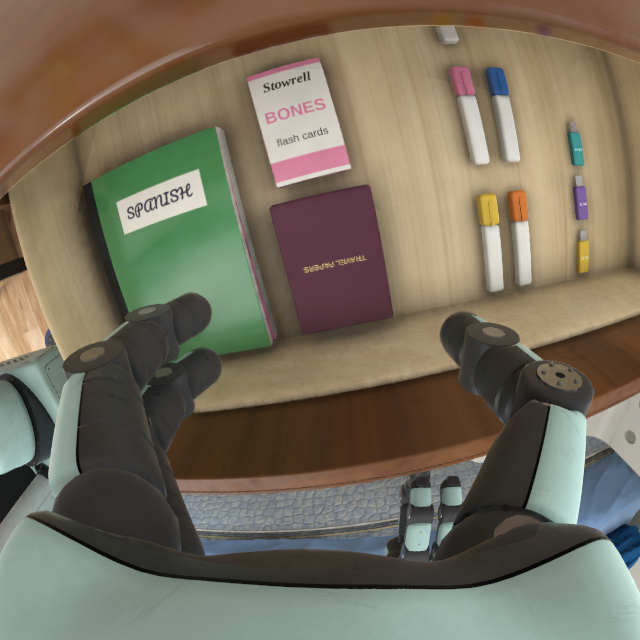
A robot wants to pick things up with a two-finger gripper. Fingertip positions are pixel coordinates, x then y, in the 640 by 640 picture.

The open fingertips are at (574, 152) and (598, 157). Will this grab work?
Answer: No

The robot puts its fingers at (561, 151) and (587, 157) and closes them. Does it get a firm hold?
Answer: Yes

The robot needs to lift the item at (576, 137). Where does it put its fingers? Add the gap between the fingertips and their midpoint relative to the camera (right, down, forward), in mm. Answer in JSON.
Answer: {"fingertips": [[562, 143], [583, 144]], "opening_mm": 41, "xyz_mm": [318, -222, 267]}

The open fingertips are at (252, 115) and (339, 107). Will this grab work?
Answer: Yes

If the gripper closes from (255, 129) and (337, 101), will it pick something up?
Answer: Yes

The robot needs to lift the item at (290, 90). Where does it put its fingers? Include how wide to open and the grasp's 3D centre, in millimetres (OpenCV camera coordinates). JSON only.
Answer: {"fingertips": [[257, 135], [341, 112]], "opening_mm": 90, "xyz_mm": [-22, -202, 283]}

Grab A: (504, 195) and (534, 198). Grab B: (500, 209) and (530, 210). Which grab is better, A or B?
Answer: B

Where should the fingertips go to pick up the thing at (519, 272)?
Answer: [[504, 240], [532, 235]]

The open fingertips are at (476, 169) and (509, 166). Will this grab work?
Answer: No

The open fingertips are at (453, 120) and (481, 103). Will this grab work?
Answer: Yes

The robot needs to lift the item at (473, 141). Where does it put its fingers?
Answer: [[451, 116], [484, 114]]

